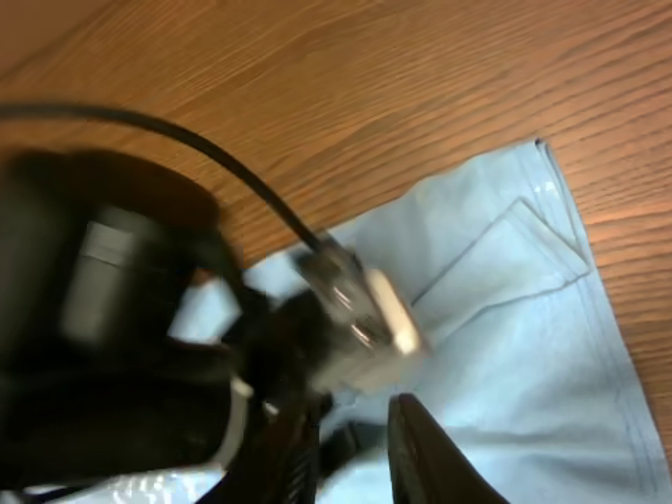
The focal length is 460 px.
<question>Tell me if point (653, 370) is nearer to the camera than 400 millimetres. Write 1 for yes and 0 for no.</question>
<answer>1</answer>
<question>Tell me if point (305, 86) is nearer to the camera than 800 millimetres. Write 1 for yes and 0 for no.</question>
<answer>1</answer>
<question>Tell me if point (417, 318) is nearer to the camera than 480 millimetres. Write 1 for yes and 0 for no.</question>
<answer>1</answer>
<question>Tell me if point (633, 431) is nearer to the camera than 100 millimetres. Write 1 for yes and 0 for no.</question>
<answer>0</answer>
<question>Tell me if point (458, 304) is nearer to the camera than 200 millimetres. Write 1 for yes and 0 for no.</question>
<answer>0</answer>
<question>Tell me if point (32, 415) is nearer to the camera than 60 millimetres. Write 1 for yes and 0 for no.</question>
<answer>0</answer>
